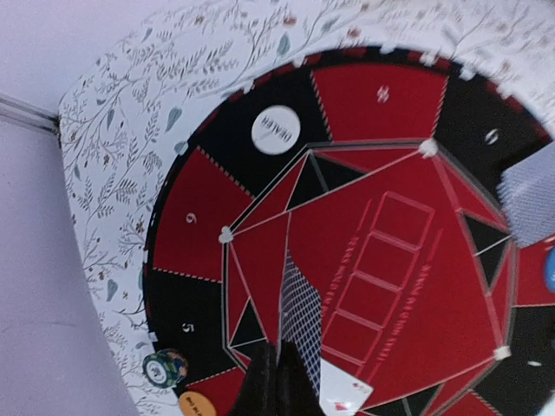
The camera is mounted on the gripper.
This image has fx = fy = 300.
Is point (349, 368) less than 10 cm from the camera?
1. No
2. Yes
1
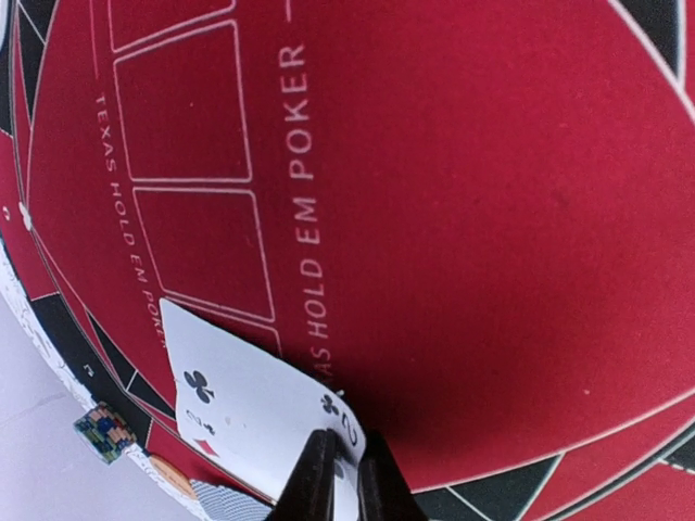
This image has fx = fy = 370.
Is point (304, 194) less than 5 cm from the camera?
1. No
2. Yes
1
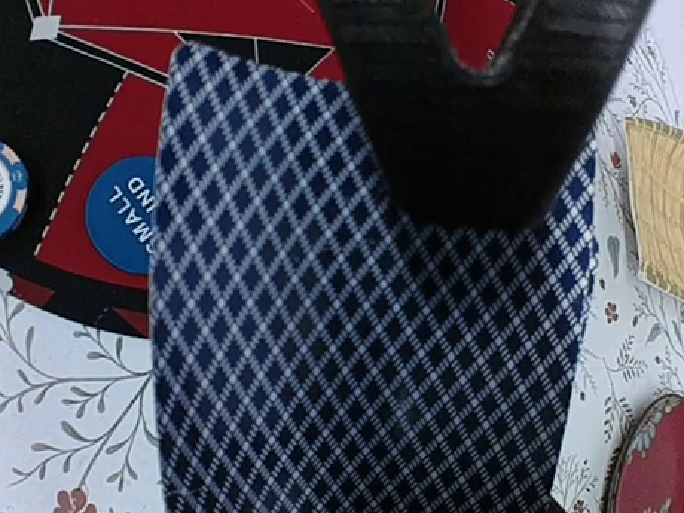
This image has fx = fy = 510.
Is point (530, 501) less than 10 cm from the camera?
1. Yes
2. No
1
